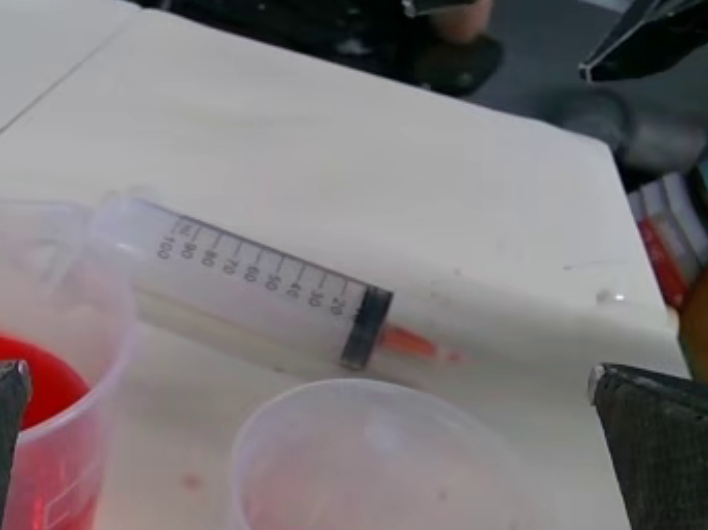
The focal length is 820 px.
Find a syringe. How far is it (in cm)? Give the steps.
Location: (228, 276)
Edge pixels: (250, 330), (279, 252)
Size in pixels = sqrt((279 - 250)^2 + (330 - 252)^2) = 83 px
True size: about 3.6 cm
Depth = focal length * true size / size in pixels = 820 * 3.6 / 83 = 35.6 cm
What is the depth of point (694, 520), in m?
0.080
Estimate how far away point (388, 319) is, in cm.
38.1
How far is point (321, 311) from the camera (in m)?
0.348
